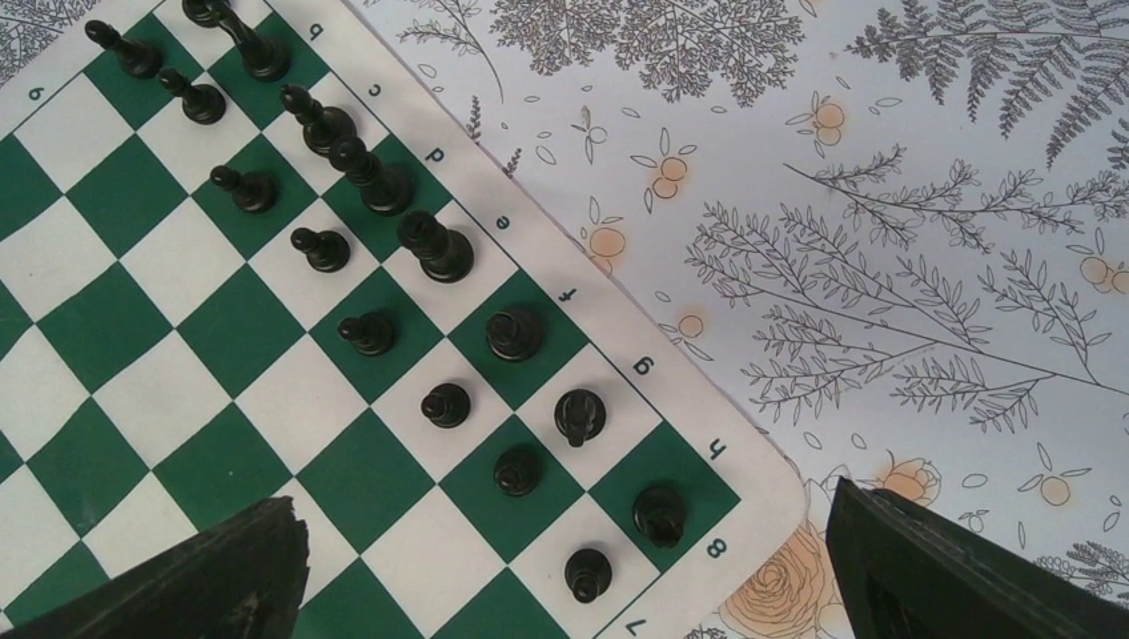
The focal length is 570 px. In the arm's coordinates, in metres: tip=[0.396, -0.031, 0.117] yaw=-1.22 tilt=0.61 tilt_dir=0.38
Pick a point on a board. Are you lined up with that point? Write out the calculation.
Board: pixel (193, 402)
Where the gripper would land if lowered straight down: (588, 473)
Offset right in the image: about -0.146 m
Offset up in the image: about 0.025 m
Image right, in the arm's axes = (cos(yaw), sin(yaw)) = (cos(-1.22), sin(-1.22)) = (0.344, -0.939)
Image up, in the arm's axes = (-sin(yaw), cos(yaw)) = (0.939, 0.344)
Move = offset right * image right + offset up * image up = -0.146 * (0.344, -0.939) + 0.025 * (0.939, 0.344) = (-0.027, 0.146) m
New position = tip + move = (0.396, -0.031) + (-0.027, 0.146) = (0.369, 0.115) m
Distance to move = sqrt((-0.027)^2 + 0.146^2) = 0.148 m
Lined up (within 0.02 m)? 0.148 >= 0.02, so no
